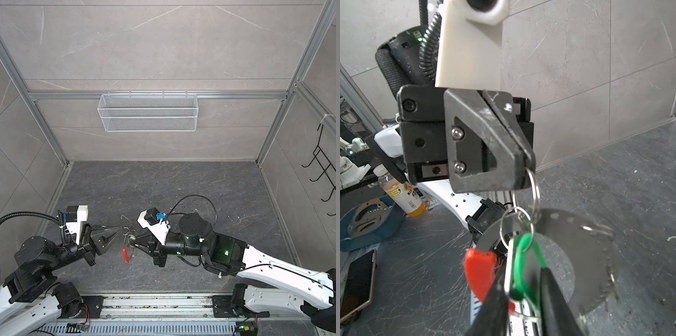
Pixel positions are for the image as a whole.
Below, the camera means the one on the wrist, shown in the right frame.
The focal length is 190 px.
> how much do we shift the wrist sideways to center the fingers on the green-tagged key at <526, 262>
0.002 m to the right
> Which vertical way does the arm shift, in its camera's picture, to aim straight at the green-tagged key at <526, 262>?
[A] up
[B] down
A
